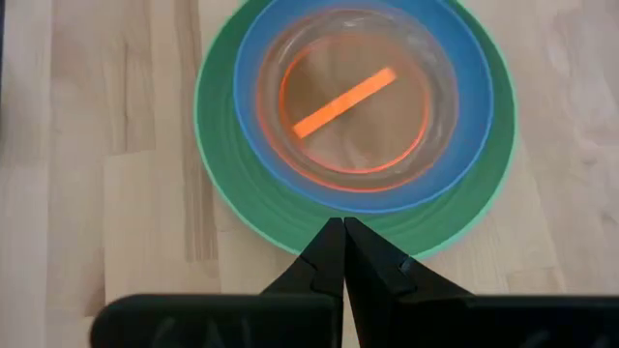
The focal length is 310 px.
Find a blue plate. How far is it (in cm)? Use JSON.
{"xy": [276, 14], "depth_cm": 25.7}
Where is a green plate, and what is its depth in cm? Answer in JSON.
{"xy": [282, 216], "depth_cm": 23.2}
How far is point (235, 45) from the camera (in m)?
0.262
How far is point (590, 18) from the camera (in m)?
0.297
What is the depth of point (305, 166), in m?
0.240
